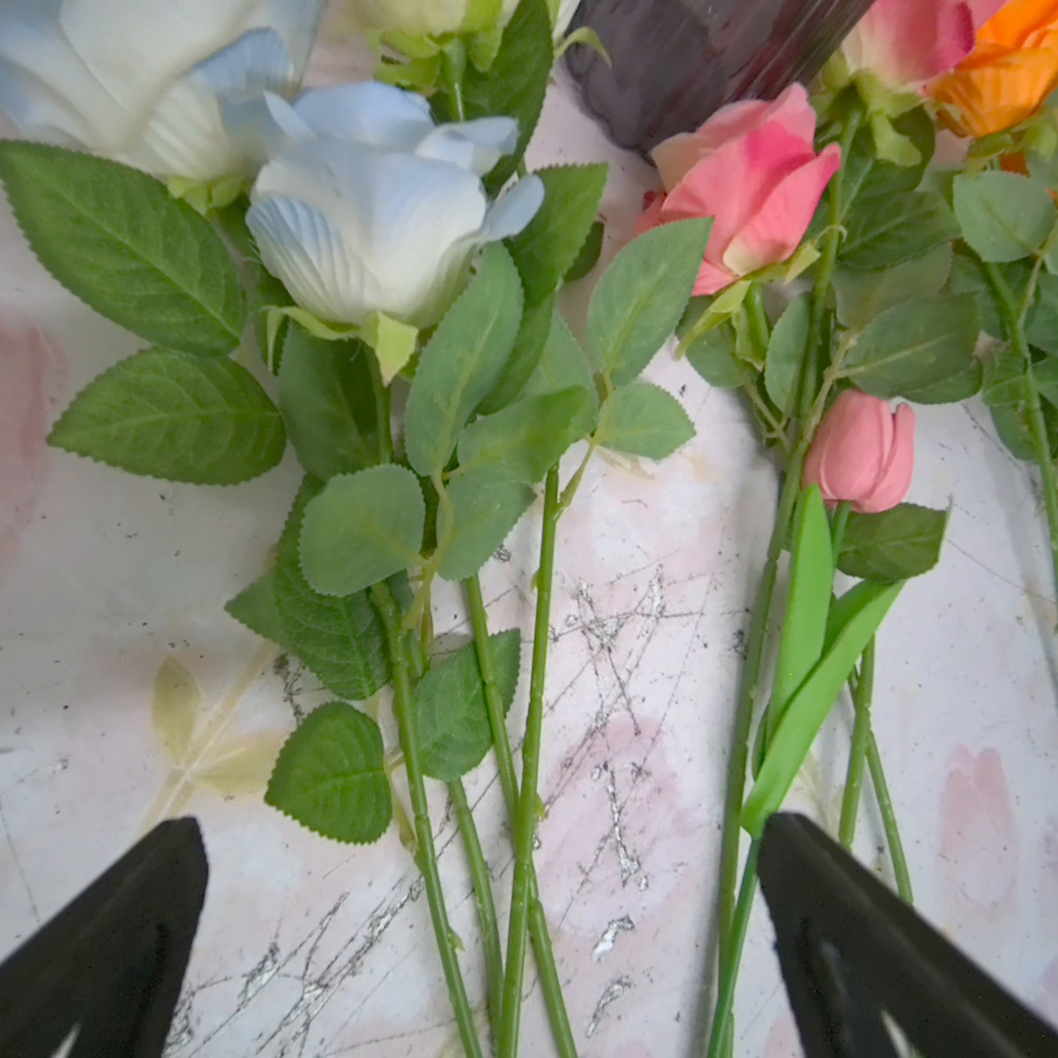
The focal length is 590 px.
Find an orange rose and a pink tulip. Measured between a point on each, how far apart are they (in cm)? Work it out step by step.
Orange rose: pixel (1031, 38), depth ≈ 23.6 cm
Pink tulip: pixel (860, 460), depth ≈ 22.0 cm
Offset in the image plane ≈ 17.8 cm
Depth offset = 23.6 - 22.0 = 1.6 cm
Distance = √(offset in the image plane² + depth offset²) = √(17.8² + 1.6²) = 17.9 cm
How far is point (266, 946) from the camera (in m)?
0.17
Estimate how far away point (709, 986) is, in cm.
21.6
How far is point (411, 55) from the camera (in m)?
0.16
